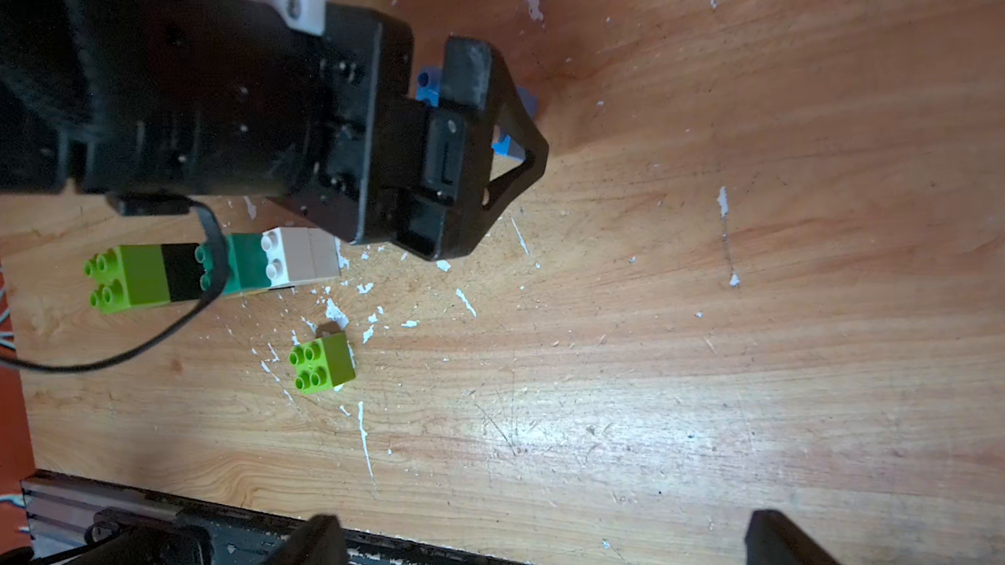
How wide should I open the fingers to get around the lime cube at pixel <324, 361>? About 0.038 m across.
How far away from the viewer does the lime cube at pixel <324, 361> sit? I'd estimate 0.291 m.
